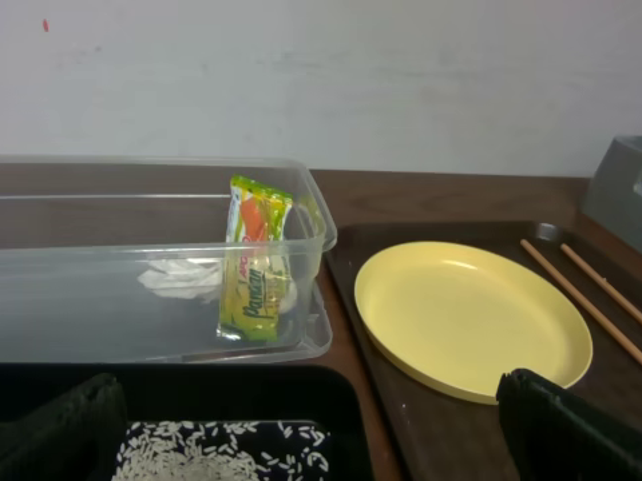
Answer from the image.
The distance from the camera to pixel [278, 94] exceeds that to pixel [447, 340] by 21.6 cm.
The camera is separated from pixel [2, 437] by 6.5 cm.
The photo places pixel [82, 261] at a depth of 23.6 cm.
